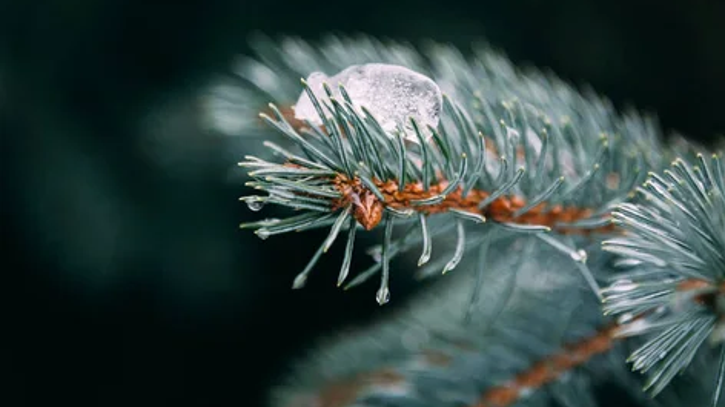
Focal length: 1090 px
- the melting snow clump depth: 20 cm
- which nearer the spot at pixel [715, 268] vs the spot at pixel [366, 82]: the spot at pixel [715, 268]
- the spot at pixel [691, 200] distance to camera: 18 cm
- the spot at pixel [676, 274] camera range: 18 cm
- straight-line distance the melting snow clump near [380, 97] to the spot at pixel [691, 200]: 6 cm
